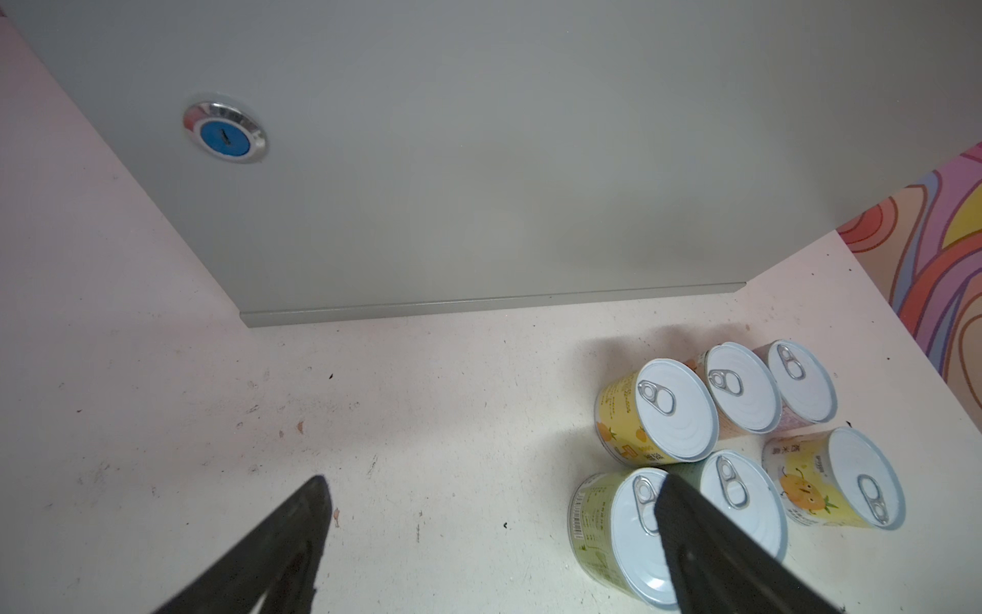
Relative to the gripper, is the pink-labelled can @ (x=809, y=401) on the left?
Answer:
No
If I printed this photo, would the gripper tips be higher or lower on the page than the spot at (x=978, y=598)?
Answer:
Higher
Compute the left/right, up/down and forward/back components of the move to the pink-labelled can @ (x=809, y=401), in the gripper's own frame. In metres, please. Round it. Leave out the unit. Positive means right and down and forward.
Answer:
(0.29, 0.13, 0.18)
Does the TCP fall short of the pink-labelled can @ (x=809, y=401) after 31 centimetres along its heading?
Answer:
No
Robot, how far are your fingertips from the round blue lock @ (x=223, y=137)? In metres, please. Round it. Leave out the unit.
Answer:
0.16
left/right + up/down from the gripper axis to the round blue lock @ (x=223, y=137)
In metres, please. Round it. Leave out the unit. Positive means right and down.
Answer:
(-0.11, -0.08)
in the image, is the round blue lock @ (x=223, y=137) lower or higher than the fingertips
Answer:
Higher
